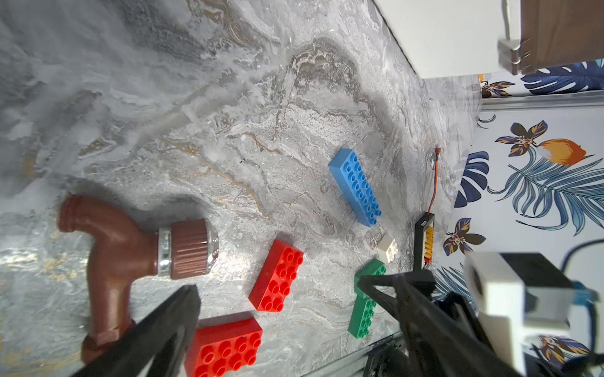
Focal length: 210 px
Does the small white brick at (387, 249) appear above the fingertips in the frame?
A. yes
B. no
A. yes
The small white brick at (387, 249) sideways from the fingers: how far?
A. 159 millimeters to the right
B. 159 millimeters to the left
A. 159 millimeters to the right
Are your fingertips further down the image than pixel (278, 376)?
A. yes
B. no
B. no
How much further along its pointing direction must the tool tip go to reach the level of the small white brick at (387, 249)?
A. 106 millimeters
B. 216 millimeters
B. 216 millimeters
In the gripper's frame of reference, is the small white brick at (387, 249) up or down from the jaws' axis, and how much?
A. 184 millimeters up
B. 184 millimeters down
B. 184 millimeters down
